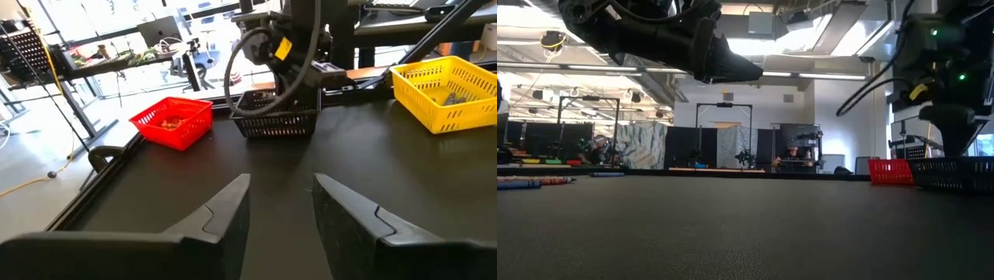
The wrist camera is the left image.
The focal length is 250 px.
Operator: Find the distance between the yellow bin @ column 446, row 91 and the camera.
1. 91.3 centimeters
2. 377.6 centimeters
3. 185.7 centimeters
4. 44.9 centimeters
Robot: 4.
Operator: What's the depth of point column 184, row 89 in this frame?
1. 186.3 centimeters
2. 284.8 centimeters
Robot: 2.
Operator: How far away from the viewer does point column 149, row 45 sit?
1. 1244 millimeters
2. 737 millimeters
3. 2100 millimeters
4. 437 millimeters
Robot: 3.
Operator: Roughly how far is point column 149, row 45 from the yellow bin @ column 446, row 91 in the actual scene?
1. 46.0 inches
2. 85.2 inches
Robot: 2.
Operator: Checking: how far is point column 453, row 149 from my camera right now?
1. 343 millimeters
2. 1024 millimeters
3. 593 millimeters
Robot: 1.
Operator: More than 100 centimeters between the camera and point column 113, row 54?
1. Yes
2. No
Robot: 1.
